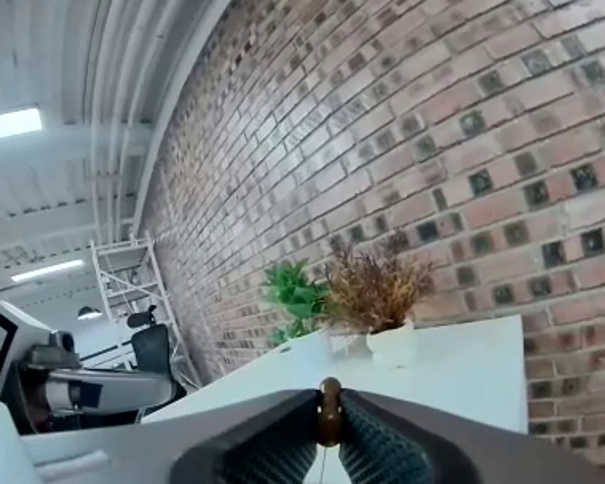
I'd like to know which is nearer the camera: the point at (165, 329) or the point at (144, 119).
the point at (165, 329)
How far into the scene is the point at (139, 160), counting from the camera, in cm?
approximately 243 cm
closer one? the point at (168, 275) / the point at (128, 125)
the point at (128, 125)
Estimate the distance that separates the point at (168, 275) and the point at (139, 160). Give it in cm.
approximately 134 cm
